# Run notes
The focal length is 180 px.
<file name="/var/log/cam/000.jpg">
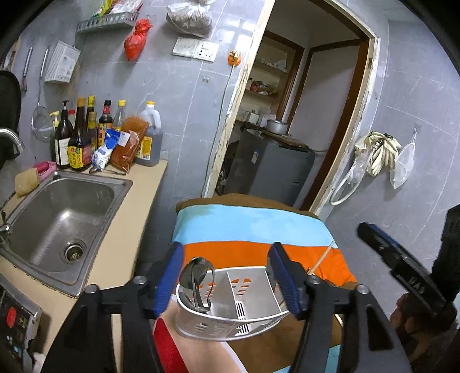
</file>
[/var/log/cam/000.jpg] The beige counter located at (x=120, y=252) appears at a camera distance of 303 mm.
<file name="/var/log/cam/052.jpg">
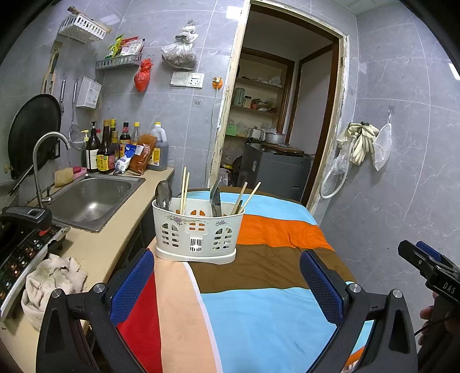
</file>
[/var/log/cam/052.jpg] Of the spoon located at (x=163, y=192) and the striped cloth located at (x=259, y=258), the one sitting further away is the striped cloth.
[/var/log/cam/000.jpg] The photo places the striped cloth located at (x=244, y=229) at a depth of 462 mm.
